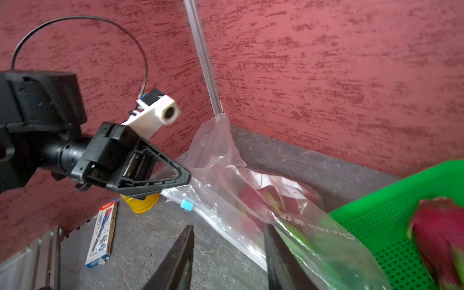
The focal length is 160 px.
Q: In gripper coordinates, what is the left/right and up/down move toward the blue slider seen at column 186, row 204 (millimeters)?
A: 54mm left, then 68mm down
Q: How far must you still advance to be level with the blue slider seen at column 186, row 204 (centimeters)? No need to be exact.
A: 9cm
